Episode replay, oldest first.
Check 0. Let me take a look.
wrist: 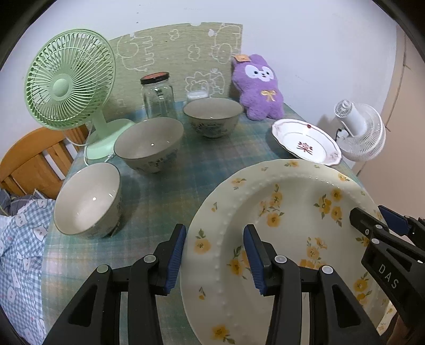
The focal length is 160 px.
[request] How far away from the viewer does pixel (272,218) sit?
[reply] about 14.1 centimeters
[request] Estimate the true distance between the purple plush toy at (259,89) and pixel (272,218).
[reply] about 36.9 centimeters
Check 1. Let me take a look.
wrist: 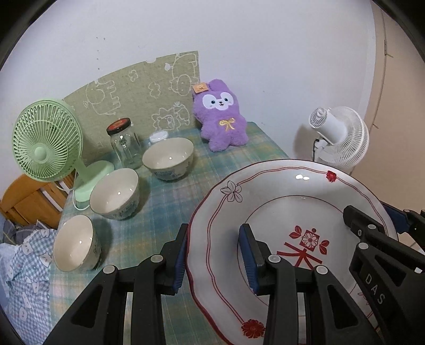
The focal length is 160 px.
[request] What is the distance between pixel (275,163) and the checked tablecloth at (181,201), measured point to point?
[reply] about 24.1 centimeters
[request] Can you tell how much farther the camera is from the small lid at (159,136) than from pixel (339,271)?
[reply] about 30.9 centimeters
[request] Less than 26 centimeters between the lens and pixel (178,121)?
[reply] no
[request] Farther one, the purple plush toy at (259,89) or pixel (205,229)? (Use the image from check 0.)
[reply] the purple plush toy at (259,89)
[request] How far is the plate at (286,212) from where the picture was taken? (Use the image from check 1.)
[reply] about 13.8 centimeters
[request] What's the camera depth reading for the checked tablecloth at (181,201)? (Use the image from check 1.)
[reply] about 34.2 centimeters
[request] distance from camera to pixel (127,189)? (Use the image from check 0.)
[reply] about 26.4 centimeters
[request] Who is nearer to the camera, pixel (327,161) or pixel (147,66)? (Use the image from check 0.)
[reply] pixel (327,161)
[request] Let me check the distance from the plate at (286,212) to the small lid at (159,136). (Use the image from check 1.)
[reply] about 37.8 centimeters
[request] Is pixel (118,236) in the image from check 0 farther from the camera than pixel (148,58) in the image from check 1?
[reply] no
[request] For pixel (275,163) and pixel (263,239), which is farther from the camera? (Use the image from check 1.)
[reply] pixel (275,163)
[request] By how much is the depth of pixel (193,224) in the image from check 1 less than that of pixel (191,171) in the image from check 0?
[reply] 17.9 centimeters
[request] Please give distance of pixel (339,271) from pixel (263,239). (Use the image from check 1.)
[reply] about 8.3 centimeters
